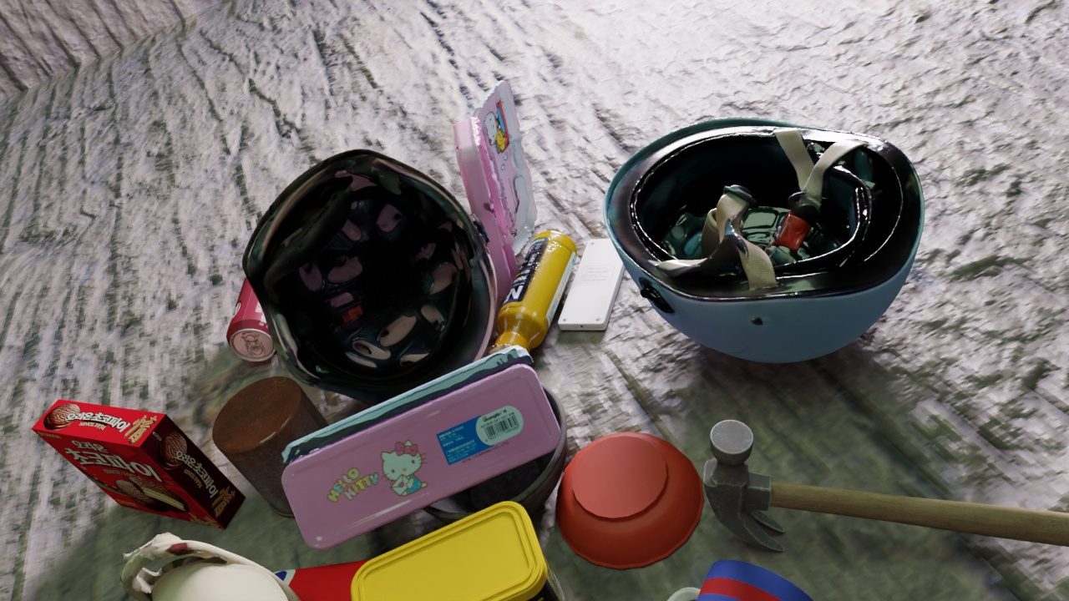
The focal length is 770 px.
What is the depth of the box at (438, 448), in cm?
62.2
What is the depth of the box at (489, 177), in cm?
83.4
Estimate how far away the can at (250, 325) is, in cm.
92.6
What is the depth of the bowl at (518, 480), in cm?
65.0
